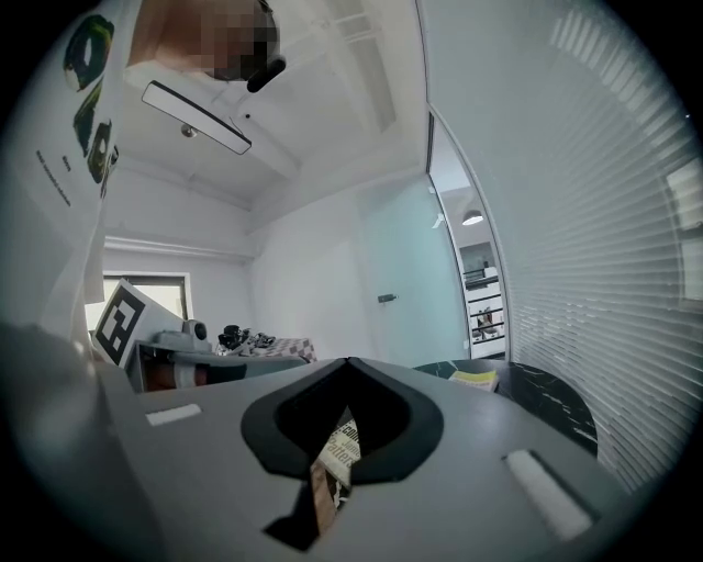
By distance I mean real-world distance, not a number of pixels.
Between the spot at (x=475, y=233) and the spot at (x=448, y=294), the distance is 167 centimetres.
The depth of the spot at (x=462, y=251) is 248 centimetres.
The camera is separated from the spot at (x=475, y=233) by 243 centimetres.
